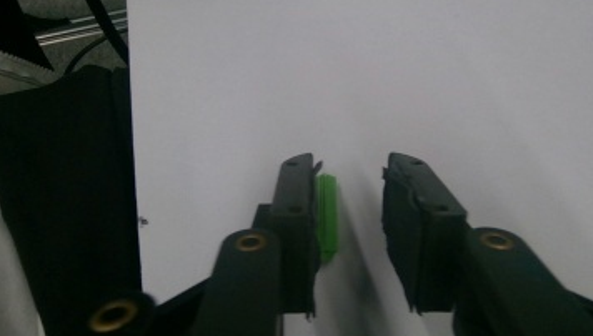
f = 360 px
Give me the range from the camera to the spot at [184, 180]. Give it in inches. 4.8 inches.
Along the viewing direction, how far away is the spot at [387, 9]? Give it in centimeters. 15.2 centimeters.
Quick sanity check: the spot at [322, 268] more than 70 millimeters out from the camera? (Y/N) Y.
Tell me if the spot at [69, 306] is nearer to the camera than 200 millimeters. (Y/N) Y.
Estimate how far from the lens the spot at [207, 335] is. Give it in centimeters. 4.8 centimeters.
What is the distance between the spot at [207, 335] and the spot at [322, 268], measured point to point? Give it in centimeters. 6.0 centimeters.
